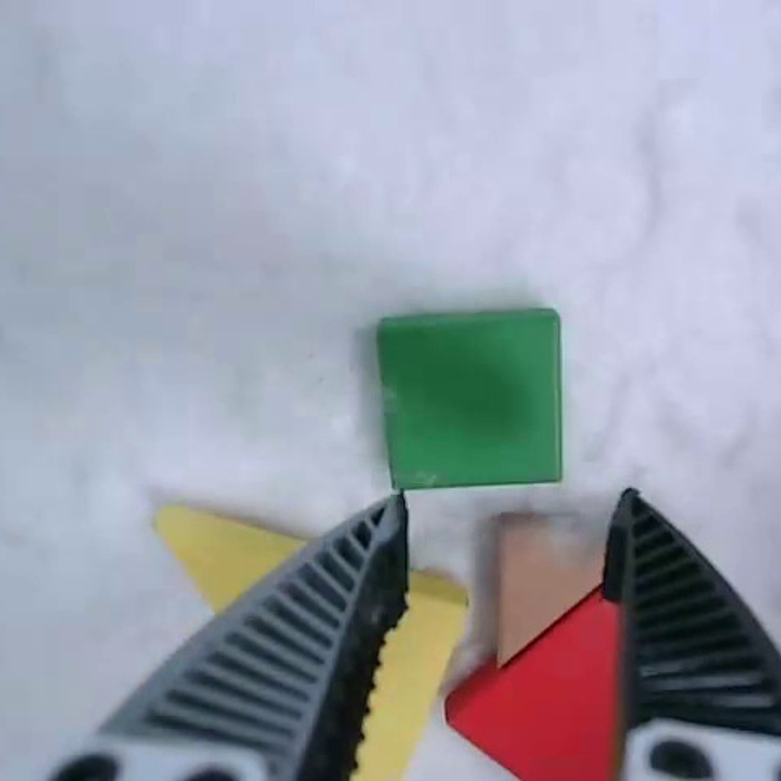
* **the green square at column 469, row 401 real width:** 3.6 centimetres
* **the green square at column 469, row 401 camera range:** 14.8 centimetres
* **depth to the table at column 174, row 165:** 14.1 centimetres
